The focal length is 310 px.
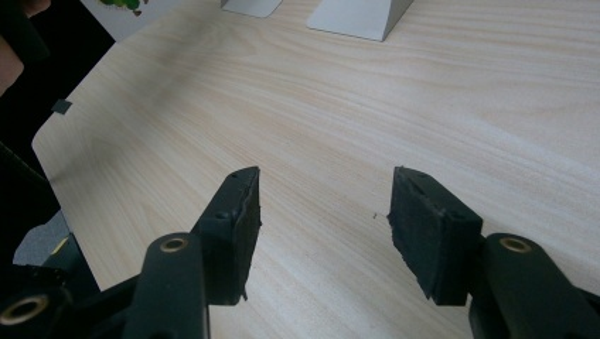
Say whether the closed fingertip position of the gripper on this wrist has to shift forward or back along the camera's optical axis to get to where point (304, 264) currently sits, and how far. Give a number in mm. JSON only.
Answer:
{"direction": "forward", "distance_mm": 63}

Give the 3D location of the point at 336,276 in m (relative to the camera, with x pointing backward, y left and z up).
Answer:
(-0.165, -0.020, -0.058)

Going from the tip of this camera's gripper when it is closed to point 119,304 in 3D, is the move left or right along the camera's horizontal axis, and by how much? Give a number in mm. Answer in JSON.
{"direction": "left", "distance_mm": 46}

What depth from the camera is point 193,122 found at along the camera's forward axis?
28.3 cm

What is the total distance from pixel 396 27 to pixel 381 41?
16mm

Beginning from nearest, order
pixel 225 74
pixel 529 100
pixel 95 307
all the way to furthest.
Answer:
pixel 95 307 → pixel 529 100 → pixel 225 74

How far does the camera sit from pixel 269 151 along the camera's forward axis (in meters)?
0.226

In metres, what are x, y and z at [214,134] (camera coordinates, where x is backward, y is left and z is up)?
(-0.262, 0.072, 0.029)

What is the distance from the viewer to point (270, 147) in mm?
228

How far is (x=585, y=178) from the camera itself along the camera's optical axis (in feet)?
0.448

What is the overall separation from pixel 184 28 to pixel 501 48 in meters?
0.343

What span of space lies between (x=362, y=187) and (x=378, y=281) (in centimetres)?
5.4

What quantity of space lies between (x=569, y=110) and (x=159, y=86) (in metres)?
0.351

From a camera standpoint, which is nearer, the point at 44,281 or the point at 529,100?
the point at 529,100

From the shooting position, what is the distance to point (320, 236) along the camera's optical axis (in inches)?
7.07

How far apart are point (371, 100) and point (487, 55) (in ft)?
0.237

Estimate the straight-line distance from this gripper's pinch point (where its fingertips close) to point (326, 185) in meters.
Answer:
0.081

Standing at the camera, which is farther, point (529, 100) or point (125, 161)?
point (125, 161)

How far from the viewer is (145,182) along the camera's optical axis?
0.275 m

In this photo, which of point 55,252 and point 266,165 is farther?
point 55,252

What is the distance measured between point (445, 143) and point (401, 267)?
0.073 meters

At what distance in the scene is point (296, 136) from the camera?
0.221m

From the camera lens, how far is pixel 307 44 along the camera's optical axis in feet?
0.856

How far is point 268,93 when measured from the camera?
255 millimetres

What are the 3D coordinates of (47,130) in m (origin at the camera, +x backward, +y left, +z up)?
(-0.426, 0.351, 0.054)

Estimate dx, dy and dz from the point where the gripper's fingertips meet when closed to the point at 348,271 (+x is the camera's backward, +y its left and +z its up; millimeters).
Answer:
(-51, -17, -48)

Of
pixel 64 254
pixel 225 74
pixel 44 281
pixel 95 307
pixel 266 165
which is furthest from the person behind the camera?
pixel 64 254
